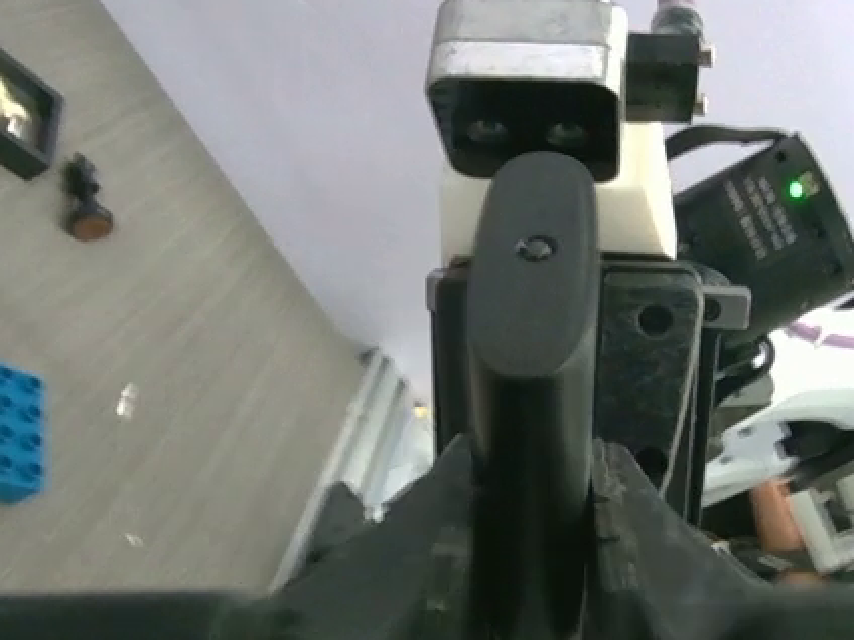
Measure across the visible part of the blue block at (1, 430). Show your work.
Actual size ≈ 6.8 cm
Edge pixels: (1, 363), (1, 500)
Size in the image = 500 − 363 = 137 px
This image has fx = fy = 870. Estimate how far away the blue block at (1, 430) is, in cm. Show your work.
Depth = focal length × actual size / size in the image = 870 × 6.8 / 137 = 43.2 cm
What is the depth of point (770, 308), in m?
0.28
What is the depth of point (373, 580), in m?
0.08
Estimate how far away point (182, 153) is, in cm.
70.4
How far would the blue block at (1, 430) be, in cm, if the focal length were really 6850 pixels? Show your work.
Depth = focal length × actual size / size in the image = 6850 × 6.8 / 137 = 340.0 cm
